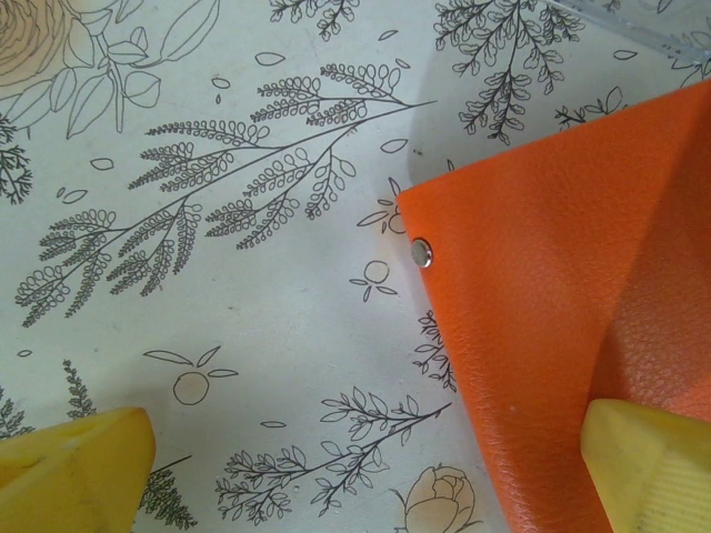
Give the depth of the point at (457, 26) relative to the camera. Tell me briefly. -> The point at (457, 26) lies at roughly 4.1 inches from the camera.
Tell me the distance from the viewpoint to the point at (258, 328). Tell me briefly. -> The point at (258, 328) lies at roughly 4.1 inches from the camera.
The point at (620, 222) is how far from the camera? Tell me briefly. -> The point at (620, 222) lies at roughly 3.4 inches from the camera.
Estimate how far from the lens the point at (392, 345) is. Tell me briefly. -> Relative to the camera, the point at (392, 345) sits at a depth of 4.1 inches.
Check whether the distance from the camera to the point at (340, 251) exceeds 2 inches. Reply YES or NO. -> YES
